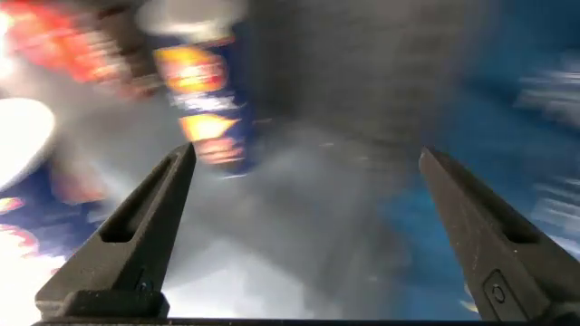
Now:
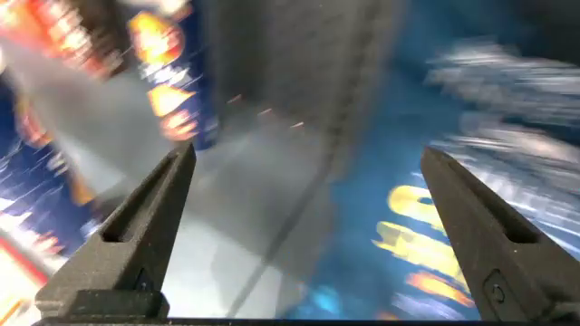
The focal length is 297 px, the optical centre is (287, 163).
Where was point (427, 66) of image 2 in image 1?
[519, 87]
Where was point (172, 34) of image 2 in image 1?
[214, 65]
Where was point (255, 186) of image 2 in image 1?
[303, 208]
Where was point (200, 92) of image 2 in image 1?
[243, 119]
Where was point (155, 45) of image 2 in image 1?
[191, 75]
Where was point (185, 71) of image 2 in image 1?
[228, 99]
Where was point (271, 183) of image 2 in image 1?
[320, 204]
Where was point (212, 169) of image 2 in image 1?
[253, 192]
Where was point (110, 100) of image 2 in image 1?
[147, 126]
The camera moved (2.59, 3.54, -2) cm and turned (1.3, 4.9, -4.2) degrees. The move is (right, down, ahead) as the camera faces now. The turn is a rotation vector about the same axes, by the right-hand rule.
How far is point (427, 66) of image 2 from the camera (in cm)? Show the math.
Same point in image 1: (519, 87)
Lens distortion: small
With the camera's turn undone = (519, 87) rotated by (-1.3, -4.9, 4.2) degrees = (484, 114)
Parallax in x = 484 - 427 = 57 px
Pixels from centre = 484 - 287 = 197 px
Depth = (focal length * move right - pixels from centre * move ahead) / parallax = (297 * 2.59 - 197 * (-2)) / 57 = (769.23 - (-394)) / 57 = 1163.23 / 57 = 20.4 cm
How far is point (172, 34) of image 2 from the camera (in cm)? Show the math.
Same point in image 1: (214, 65)
Lens distortion: small
With the camera's turn undone = (214, 65) rotated by (-1.3, -4.9, 4.2) degrees = (194, 64)
Parallax in y = 64 - 34 = 30 px
Pixels from centre = 64 - 163 = -99 px
Depth = (focal length * move down - pixels from centre * move ahead) / parallax = (297 * 3.54 - (-99) * (-2)) / 30 = (1051.38 - 198) / 30 = 853.38 / 30 = 28.4 cm
